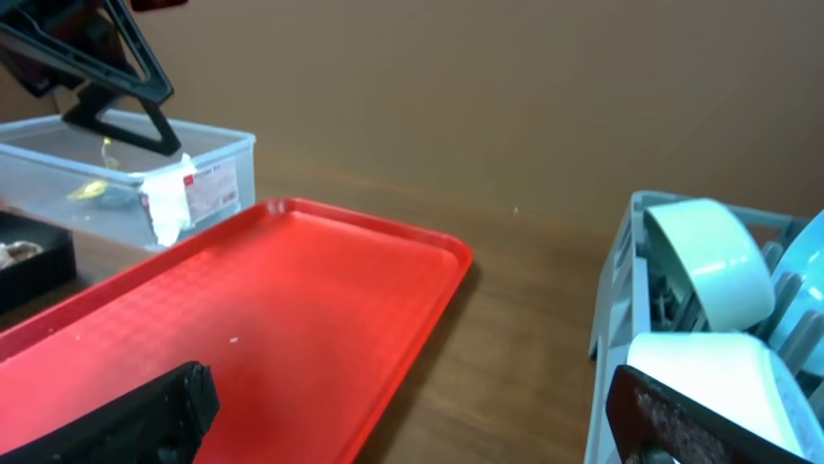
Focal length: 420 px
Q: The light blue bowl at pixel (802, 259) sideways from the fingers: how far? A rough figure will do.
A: About 33 cm to the right, I think.
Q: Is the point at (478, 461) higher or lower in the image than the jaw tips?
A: The point at (478, 461) is lower in the image.
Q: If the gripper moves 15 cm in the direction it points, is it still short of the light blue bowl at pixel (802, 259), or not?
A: yes
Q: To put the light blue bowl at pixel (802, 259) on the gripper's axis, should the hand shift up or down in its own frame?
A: Move the gripper down.
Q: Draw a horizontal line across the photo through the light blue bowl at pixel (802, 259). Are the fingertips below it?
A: Yes.
